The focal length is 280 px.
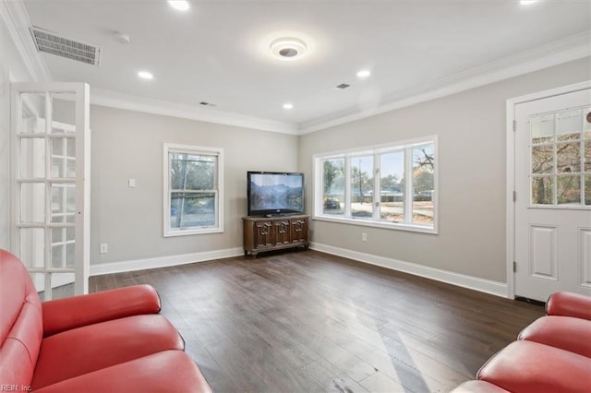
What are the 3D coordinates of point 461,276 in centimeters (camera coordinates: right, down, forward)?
(204, 98, 342)

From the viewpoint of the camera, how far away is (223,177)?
16.4 ft

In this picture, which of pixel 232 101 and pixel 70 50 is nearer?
pixel 70 50

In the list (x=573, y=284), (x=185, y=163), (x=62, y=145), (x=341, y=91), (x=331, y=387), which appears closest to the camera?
(x=331, y=387)

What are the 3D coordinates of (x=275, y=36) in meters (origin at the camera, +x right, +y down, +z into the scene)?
(-0.18, -1.47, 2.55)

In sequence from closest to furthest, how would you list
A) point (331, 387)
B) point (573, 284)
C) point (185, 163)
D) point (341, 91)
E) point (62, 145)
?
point (331, 387), point (573, 284), point (62, 145), point (341, 91), point (185, 163)

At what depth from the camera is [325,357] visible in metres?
1.95

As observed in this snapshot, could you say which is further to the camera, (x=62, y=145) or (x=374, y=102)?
(x=374, y=102)

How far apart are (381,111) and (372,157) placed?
0.77 metres

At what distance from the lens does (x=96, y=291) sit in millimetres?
3223

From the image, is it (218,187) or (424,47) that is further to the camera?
(218,187)

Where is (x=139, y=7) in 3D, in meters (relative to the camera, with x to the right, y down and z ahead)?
(-1.21, -1.47, 2.16)

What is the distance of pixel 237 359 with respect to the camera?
194 centimetres

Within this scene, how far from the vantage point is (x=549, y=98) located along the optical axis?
2779 mm

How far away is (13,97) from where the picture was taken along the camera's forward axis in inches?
85.3

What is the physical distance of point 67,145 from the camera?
3365 mm

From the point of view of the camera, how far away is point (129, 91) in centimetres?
393

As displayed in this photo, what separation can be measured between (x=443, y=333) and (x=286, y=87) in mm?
3285

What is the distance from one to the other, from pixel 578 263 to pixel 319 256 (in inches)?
131

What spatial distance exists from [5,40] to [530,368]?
147 inches

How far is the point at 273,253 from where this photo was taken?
527 cm

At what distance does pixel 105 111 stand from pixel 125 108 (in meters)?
0.25

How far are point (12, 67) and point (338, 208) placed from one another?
15.3ft
